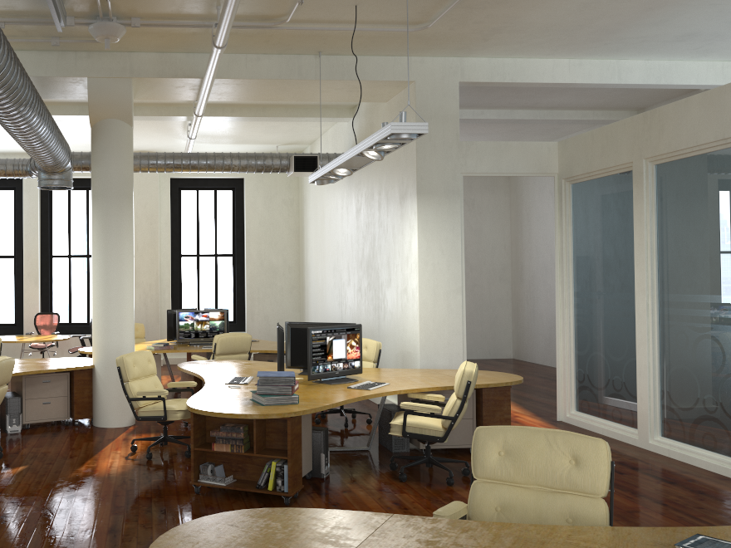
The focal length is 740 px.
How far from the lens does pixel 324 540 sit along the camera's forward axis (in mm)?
2869

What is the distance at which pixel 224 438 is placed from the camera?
5.80 m

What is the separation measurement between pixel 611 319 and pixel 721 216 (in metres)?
1.87

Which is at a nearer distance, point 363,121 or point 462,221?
point 462,221

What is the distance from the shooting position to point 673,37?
30.2 feet

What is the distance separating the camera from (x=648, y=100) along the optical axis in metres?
12.4

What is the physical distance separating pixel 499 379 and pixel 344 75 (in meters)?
3.94

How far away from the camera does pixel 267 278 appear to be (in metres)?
15.6

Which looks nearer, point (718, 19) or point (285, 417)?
point (285, 417)

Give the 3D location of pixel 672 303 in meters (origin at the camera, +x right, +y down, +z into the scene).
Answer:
(2.91, 0.28, 7.98)

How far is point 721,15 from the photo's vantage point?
854cm

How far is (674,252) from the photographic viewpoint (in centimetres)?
796

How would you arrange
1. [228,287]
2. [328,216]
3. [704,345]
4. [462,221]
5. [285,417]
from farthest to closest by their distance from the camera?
[228,287], [328,216], [462,221], [704,345], [285,417]

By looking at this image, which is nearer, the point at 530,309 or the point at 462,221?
the point at 462,221

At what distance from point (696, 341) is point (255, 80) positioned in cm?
530

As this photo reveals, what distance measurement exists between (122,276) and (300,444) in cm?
372

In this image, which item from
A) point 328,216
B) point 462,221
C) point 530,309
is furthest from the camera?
point 530,309

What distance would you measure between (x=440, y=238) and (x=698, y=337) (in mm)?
2861

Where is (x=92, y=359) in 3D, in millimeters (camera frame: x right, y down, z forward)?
(-3276, 1053, 8511)

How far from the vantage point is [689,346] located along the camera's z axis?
25.5 feet

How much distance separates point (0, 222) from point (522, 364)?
14.2 metres

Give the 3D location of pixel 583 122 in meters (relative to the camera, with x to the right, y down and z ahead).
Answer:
(3.47, -2.49, 13.09)

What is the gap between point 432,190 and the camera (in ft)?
30.4
